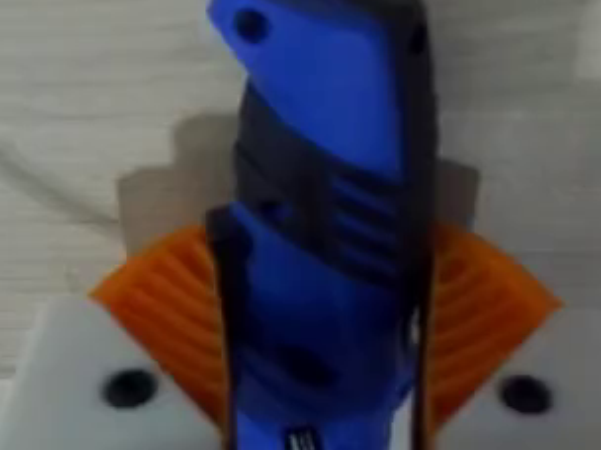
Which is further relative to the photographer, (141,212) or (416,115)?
(141,212)

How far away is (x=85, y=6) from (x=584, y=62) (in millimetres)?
120

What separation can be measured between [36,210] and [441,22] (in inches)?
4.58

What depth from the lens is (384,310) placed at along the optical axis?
0.610 feet

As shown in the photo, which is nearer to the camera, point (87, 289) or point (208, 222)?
point (208, 222)

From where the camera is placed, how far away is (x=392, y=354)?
19.3 cm

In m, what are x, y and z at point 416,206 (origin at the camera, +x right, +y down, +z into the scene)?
(0.028, -0.005, 0.177)

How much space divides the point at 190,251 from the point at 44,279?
0.058m

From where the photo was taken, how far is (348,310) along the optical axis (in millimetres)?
185

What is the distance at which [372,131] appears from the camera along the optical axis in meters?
0.168

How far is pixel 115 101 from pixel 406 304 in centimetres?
9.0

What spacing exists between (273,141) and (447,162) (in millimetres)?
49

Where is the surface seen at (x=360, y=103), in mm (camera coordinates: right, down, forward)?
(14, -28, 166)

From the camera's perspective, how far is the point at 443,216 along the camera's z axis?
0.201 meters

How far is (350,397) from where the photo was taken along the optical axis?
195mm

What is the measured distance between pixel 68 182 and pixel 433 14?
103mm

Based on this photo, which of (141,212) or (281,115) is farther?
(141,212)

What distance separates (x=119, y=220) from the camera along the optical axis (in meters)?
0.198

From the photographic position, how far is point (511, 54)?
174mm

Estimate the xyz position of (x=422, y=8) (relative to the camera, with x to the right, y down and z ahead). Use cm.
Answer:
(2.8, -5.1, 16.7)

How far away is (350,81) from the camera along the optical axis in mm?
164
